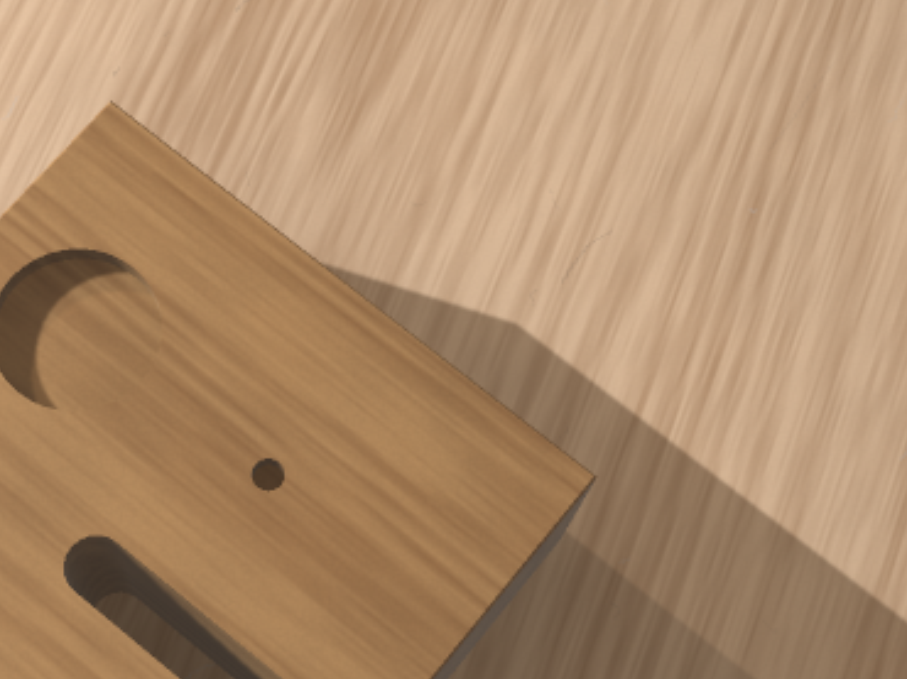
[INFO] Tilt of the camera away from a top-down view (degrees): 20
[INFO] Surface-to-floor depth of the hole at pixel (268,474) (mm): 4
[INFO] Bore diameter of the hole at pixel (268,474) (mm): 6
